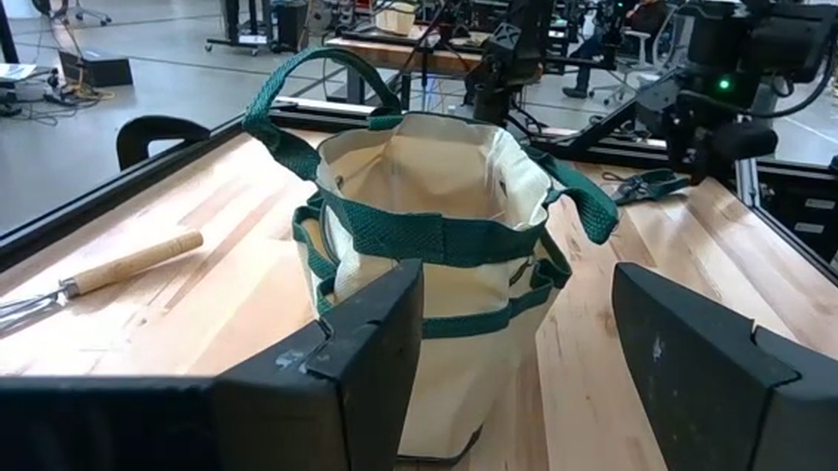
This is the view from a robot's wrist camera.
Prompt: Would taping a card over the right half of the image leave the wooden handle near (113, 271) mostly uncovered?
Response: Yes.

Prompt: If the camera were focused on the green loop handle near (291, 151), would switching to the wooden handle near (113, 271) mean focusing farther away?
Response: Yes.

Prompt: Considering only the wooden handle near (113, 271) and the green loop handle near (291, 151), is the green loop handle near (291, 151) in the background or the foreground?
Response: The foreground.

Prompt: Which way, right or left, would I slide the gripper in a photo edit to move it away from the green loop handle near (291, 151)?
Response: Right.

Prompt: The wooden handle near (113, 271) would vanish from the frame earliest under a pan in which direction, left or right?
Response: Right.

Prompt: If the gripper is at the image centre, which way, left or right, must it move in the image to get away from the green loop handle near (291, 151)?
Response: Right.

